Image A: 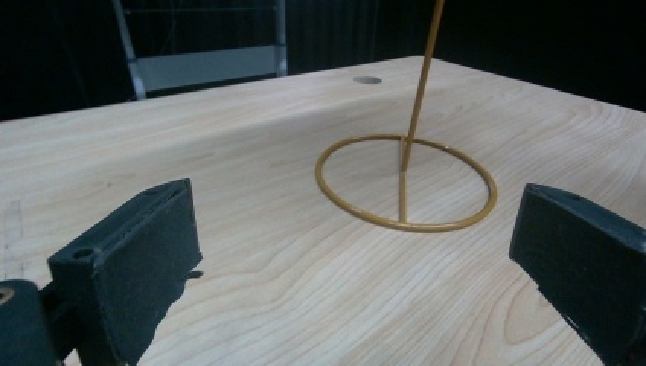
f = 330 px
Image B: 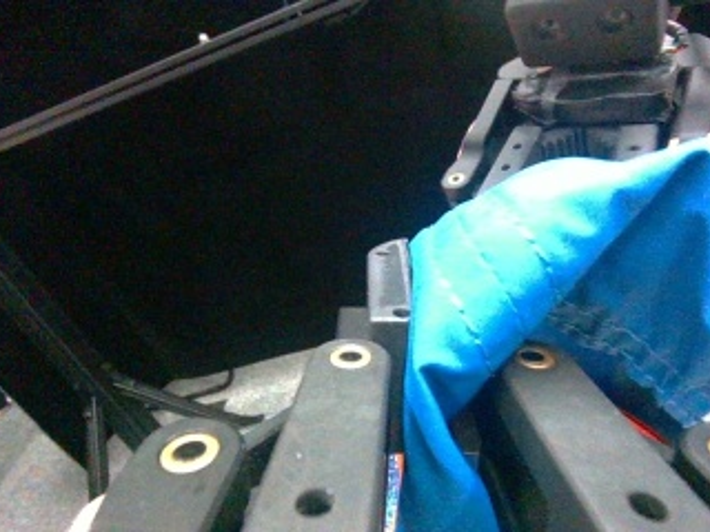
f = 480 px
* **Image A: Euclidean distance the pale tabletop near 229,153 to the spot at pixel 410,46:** 56 in
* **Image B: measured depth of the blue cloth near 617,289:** 3 in
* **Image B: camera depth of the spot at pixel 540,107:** 7 in
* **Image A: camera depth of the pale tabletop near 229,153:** 13 in
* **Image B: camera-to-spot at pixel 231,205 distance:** 48 in
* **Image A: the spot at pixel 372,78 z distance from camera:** 23 in
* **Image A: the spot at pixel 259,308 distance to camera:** 7 in
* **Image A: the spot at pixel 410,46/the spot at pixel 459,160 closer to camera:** The spot at pixel 459,160
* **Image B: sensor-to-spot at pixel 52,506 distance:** 60 in
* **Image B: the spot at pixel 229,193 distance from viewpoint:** 47 in
